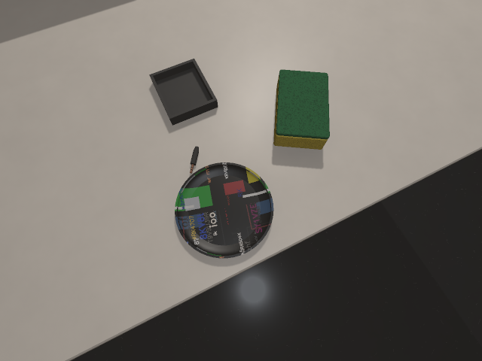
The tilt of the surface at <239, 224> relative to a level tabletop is 0°.
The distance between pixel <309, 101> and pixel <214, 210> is 20.5 cm.
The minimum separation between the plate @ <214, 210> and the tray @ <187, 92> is 9.0 cm.
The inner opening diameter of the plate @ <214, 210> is 12.6 cm.
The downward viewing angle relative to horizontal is 69°.
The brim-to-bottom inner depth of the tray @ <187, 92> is 1.4 cm.
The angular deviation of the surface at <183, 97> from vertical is 90°.
